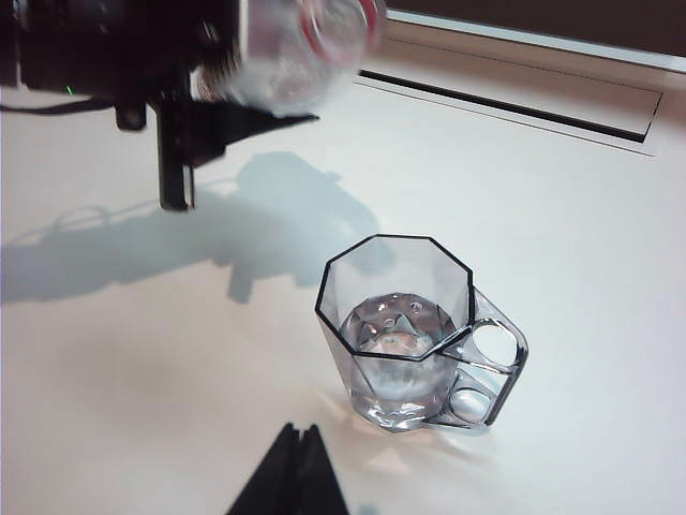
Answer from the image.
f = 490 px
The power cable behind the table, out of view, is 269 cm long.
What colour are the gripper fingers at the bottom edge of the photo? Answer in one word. Black
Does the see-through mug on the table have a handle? Yes, it does.
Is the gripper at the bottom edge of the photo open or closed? It is closed.
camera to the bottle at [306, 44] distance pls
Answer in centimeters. approximately 19.4 cm
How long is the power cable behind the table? The power cable behind the table is 269 cm long.
